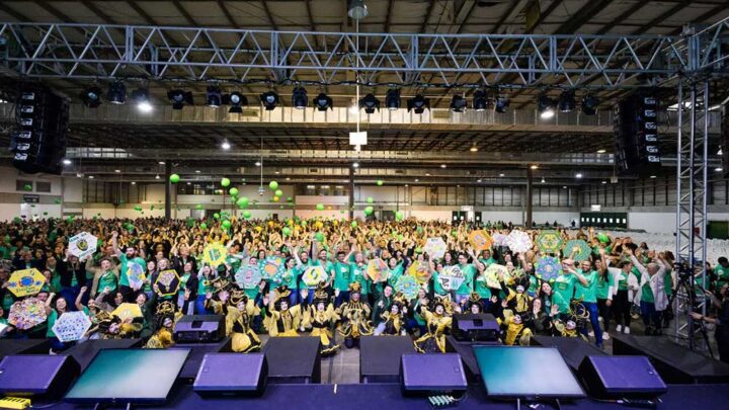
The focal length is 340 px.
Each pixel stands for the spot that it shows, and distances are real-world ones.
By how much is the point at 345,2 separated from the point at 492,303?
665 centimetres

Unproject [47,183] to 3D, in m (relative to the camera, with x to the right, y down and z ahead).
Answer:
(-27.36, -1.83, 29.45)

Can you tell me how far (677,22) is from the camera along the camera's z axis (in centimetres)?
698

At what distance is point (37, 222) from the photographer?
1862 cm

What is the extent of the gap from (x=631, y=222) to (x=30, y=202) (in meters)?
53.2

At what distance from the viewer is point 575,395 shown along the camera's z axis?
2504 mm

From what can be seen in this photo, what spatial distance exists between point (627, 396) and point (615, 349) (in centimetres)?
164

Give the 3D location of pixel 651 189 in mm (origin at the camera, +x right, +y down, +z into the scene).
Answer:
(27250, -1442, 32438)

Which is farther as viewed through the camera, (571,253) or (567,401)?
(571,253)

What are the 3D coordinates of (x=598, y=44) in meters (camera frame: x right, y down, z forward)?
(5.38, -3.69, 7.84)

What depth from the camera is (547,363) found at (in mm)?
2693

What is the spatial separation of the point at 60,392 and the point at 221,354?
126cm

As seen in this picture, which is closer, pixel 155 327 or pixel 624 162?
pixel 155 327

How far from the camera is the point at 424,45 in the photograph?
8.15m

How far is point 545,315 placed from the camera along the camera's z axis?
19.1 feet

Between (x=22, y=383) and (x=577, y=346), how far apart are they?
5.07m

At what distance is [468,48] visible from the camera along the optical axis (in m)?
8.30

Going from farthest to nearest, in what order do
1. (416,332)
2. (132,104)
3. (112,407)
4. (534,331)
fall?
(132,104) > (416,332) > (534,331) > (112,407)

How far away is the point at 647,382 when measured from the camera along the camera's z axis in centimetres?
260

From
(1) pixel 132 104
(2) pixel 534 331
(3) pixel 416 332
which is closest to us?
(2) pixel 534 331

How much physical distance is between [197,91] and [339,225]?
11.5 m

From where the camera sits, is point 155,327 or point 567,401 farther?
point 155,327

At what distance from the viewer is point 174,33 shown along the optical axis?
7617 millimetres
